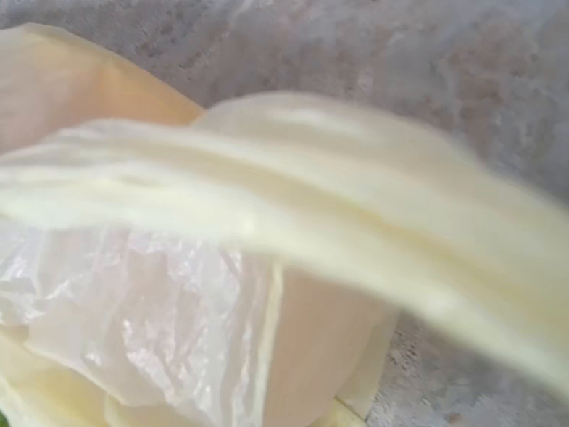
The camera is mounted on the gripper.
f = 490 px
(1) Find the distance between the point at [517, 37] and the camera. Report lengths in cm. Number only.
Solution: 22.6
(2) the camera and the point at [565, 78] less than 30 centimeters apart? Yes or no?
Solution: Yes
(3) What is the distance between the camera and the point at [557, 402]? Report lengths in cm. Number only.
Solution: 19.5
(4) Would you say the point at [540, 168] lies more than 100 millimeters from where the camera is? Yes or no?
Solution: Yes
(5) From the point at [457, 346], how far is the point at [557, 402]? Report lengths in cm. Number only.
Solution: 3.6
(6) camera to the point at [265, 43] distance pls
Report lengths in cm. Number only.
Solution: 26.7
